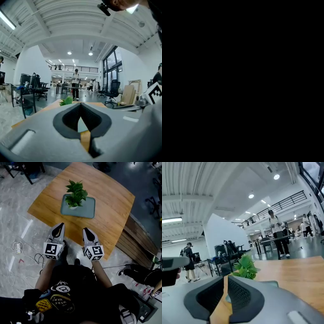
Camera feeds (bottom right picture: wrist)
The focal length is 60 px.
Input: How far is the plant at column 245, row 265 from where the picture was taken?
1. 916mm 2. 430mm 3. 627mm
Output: 2.
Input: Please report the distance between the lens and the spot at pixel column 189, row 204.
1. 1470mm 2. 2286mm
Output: 1.
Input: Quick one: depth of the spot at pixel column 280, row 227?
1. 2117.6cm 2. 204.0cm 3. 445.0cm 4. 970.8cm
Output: 2.
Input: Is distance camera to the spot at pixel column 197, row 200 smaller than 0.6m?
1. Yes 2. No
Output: 2.
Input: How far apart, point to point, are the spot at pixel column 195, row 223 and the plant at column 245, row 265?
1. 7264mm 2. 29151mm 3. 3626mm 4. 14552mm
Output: 3.
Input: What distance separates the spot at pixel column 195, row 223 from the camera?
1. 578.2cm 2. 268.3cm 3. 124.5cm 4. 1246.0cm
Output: 2.
